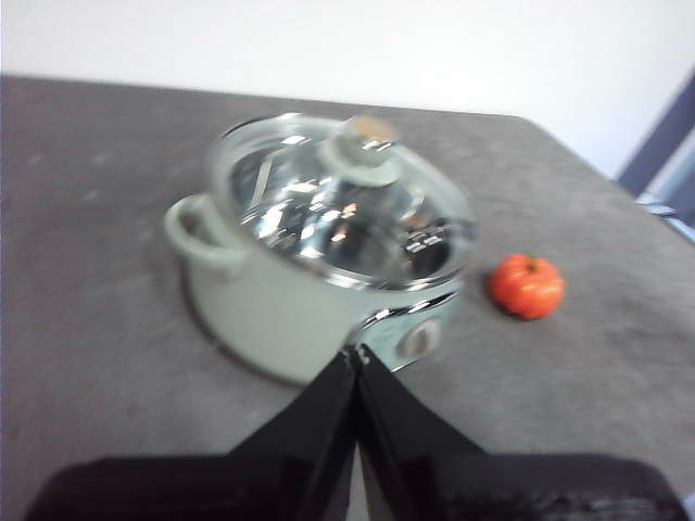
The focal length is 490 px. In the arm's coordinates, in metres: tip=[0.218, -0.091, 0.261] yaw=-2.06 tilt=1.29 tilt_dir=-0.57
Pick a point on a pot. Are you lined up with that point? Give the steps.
Pot: pixel (315, 272)
Going straight down, the gripper lands: below the picture
Gap right in the picture ≈ 0.004 m
Gap up in the picture ≈ 0.173 m
Picture right, in the arm's axes = (cos(yaw), sin(yaw)) = (cos(-2.06), sin(-2.06)) = (-0.470, -0.883)
Picture up, in the arm's axes = (-sin(yaw), cos(yaw)) = (0.883, -0.470)
Move = gap right × picture right + gap up × picture up = 0.004 × (-0.470, -0.883) + 0.173 × (0.883, -0.470) = (0.151, -0.085) m
New position = tip + move = (0.218, -0.091) + (0.151, -0.085) = (0.369, -0.176) m
Length of the move = √(0.151² + (-0.085)²) = 0.173 m
Lined up (within 0.02 m)? 0.173 ≥ 0.02, so no
